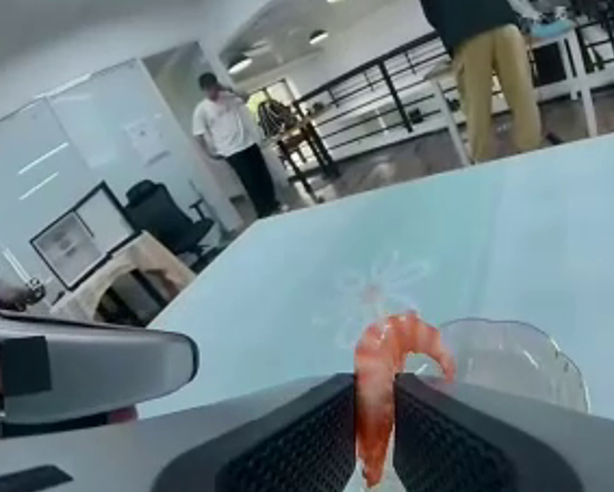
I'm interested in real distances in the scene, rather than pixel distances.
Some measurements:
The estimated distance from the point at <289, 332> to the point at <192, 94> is 4.08 m.
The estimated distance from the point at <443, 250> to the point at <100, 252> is 2.47 m.
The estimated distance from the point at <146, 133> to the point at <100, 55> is 0.94 m.
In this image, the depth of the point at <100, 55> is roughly 2.87 m.
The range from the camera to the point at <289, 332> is 0.42 m.
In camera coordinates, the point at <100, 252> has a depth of 2.24 m.
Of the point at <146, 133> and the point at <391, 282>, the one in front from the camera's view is the point at <391, 282>.
